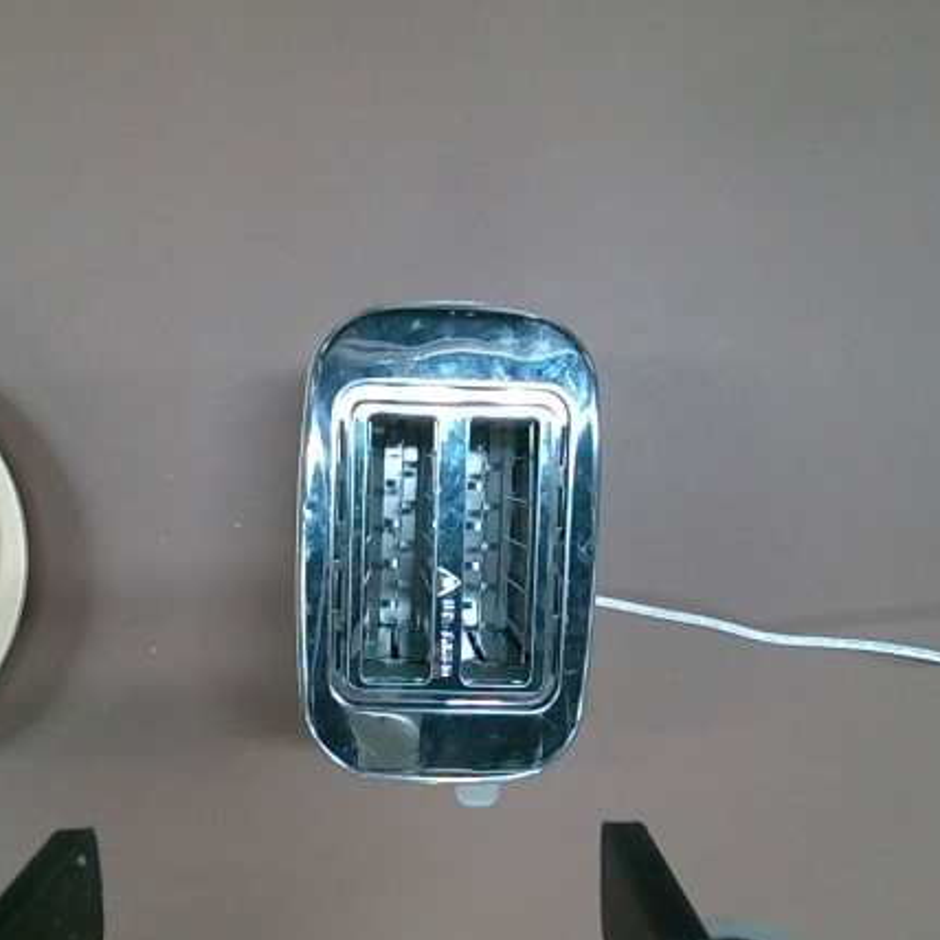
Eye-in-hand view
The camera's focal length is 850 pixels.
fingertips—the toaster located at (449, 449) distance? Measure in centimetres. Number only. 29.2
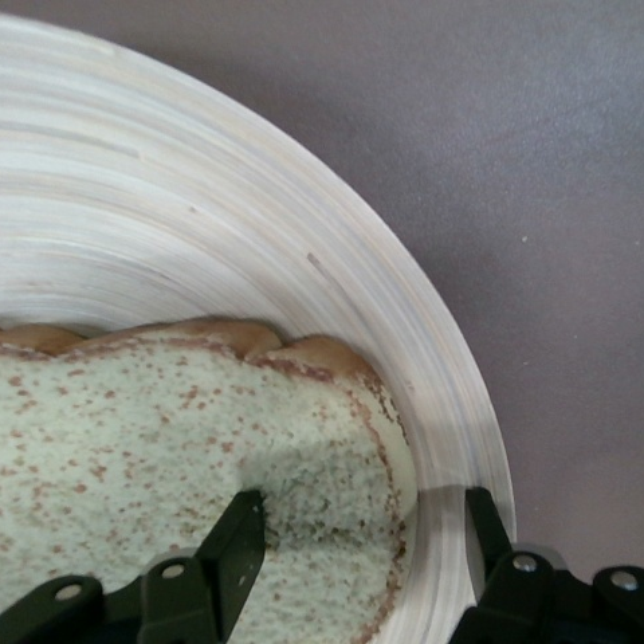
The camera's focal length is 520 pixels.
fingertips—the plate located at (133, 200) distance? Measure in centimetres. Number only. 11.6
